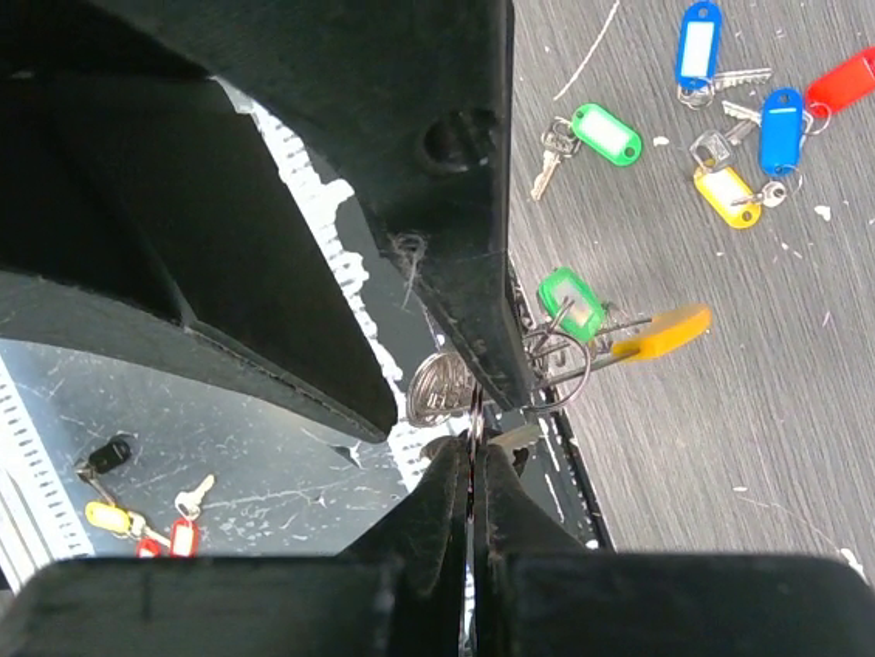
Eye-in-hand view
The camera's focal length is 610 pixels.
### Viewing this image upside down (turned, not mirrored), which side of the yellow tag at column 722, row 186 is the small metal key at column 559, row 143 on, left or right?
right

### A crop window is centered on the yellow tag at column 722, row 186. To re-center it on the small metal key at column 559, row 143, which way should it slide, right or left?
left

